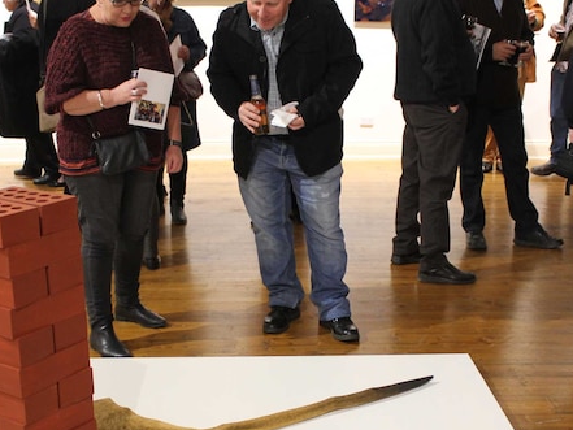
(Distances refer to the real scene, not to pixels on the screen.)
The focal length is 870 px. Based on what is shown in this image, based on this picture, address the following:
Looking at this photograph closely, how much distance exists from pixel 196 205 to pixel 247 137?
2776 millimetres

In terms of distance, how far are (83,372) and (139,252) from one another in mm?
1757

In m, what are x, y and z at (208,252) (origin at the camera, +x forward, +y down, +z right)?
(5.14, 0.22, -0.46)

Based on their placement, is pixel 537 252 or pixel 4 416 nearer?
pixel 4 416

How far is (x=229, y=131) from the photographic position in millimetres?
8196

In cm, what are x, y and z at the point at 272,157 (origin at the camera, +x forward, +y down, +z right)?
(360, -24, -6)

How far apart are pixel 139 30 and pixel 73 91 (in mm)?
354

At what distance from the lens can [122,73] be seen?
327 centimetres

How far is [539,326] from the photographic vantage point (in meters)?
3.99

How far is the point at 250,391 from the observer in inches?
111

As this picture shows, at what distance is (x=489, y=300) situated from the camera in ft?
14.2

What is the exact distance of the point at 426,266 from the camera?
15.1 feet

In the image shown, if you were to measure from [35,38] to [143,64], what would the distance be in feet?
10.6

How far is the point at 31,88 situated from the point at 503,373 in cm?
421

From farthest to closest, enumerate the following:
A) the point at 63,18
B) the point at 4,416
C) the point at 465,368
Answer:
the point at 63,18, the point at 465,368, the point at 4,416

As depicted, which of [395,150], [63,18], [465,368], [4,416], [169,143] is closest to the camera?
[4,416]

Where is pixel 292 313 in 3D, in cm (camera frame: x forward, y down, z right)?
(399, 45, 3)

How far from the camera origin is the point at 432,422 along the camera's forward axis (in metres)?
2.62

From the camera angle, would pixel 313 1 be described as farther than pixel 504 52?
No

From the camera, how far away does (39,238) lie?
6.10 feet

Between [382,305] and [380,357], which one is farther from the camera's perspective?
[382,305]

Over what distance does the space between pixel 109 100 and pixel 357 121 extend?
17.1 ft

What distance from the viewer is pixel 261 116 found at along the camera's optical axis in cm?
343
